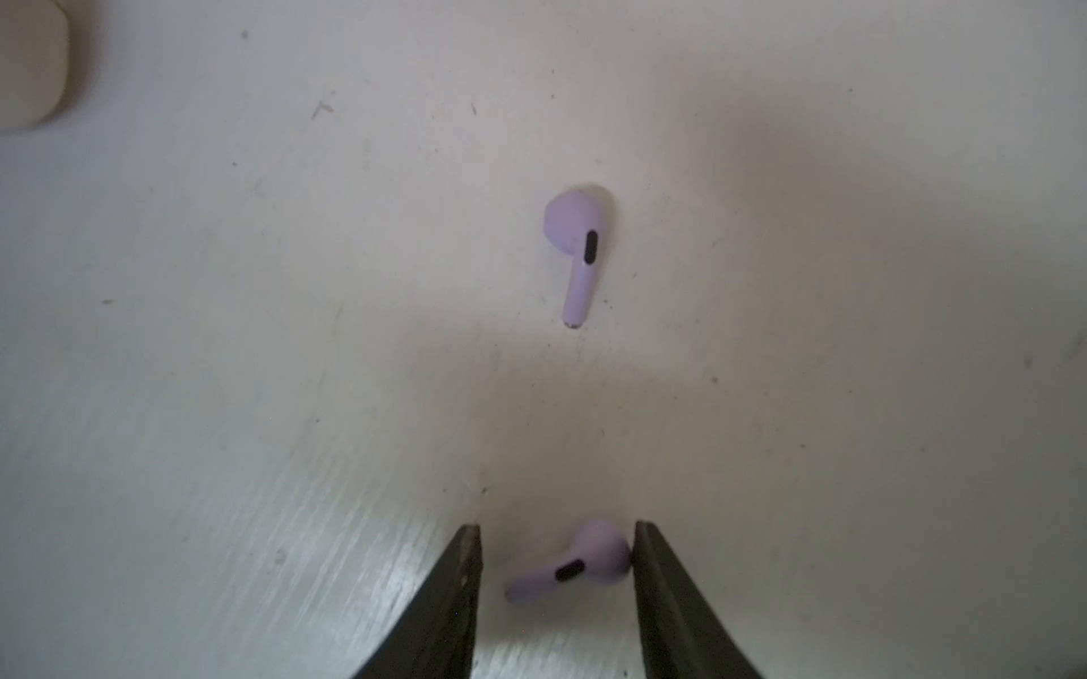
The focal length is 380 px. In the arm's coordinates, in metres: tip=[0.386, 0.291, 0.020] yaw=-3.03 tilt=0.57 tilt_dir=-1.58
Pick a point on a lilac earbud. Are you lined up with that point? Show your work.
Lilac earbud: at (568, 567)
Where the gripper would land: (550, 532)
Offset right in the picture: about 0.004 m
Offset up in the picture: about -0.008 m
Picture right, in the arm's axes = (cos(yaw), sin(yaw)) = (cos(-3.03), sin(-3.03)) = (-0.994, -0.111)
Picture up, in the arm's axes = (-sin(yaw), cos(yaw)) = (0.111, -0.994)
Move = offset right * picture right + offset up * picture up = 0.004 * (-0.994, -0.111) + (-0.008) * (0.111, -0.994) = (-0.005, 0.008) m
New position = tip + move = (0.386, 0.291) + (-0.005, 0.008) = (0.381, 0.299) m
Length of the move = sqrt((-0.005)^2 + 0.008^2) = 0.009 m
Lined up (within 0.02 m)? 0.009 < 0.02, so yes
